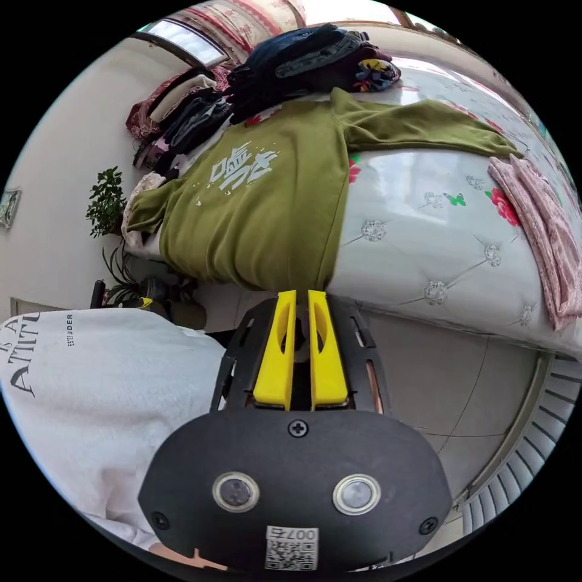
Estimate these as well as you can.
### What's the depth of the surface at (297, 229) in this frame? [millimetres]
Roughly 267 millimetres.

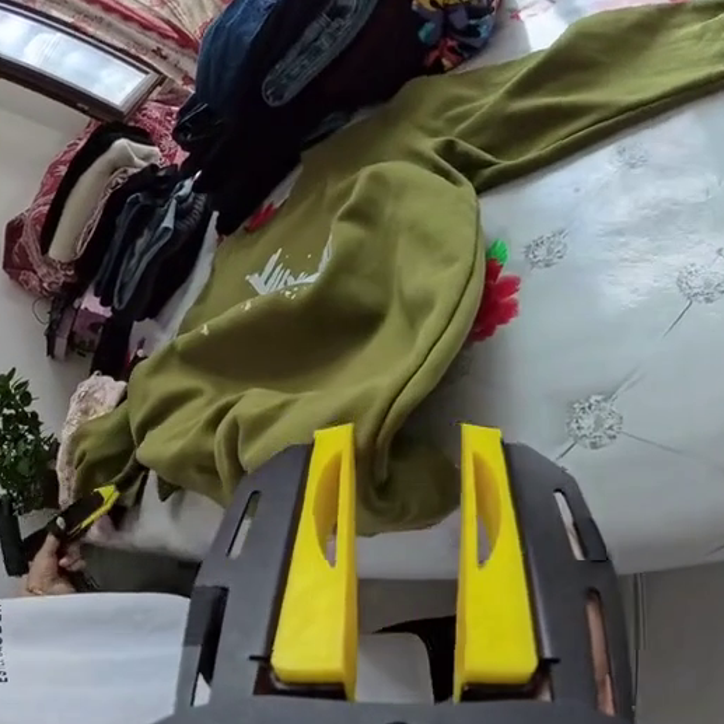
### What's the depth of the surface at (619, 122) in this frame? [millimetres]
Roughly 297 millimetres.

